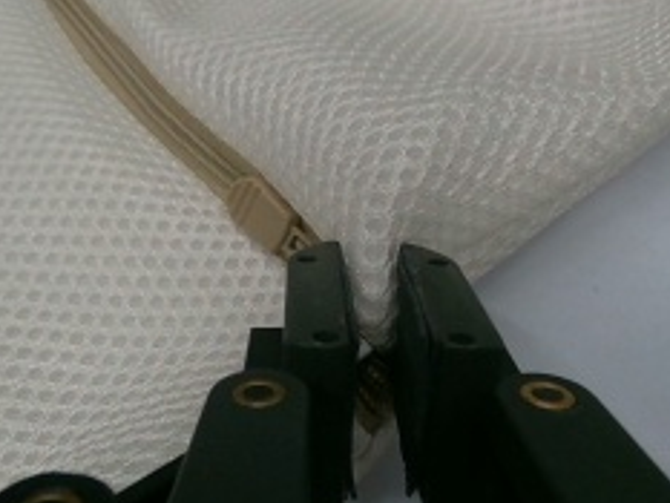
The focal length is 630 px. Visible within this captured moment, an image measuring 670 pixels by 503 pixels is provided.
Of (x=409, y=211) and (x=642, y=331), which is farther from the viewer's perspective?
(x=642, y=331)

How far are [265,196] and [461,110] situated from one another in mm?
39

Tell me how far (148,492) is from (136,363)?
0.048 metres

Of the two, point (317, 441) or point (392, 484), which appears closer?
point (317, 441)

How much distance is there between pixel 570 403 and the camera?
0.067m

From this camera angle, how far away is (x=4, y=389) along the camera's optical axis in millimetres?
106

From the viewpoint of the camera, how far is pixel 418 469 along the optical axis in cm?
7.8

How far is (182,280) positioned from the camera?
0.118 metres

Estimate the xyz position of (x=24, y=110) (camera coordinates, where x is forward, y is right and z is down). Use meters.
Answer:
(0.158, -0.079, -0.036)

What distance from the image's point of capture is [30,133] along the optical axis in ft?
0.496

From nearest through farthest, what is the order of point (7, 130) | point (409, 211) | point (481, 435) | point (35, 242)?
point (481, 435) < point (409, 211) < point (35, 242) < point (7, 130)

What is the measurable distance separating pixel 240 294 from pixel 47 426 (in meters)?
0.040

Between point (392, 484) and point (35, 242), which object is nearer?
point (392, 484)

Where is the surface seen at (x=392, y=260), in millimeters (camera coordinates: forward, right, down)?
(103, 9, 1)

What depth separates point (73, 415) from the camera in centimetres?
10.2

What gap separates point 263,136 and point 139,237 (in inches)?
1.26

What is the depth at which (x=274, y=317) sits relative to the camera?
0.368ft

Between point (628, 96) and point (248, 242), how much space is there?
2.97 inches

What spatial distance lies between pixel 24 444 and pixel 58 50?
0.113 m

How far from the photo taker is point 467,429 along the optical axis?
0.245 ft

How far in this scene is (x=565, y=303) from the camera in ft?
0.413

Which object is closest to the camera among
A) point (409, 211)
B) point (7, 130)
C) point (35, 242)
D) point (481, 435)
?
point (481, 435)

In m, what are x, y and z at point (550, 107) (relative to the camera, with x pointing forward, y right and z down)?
(0.113, 0.038, -0.025)
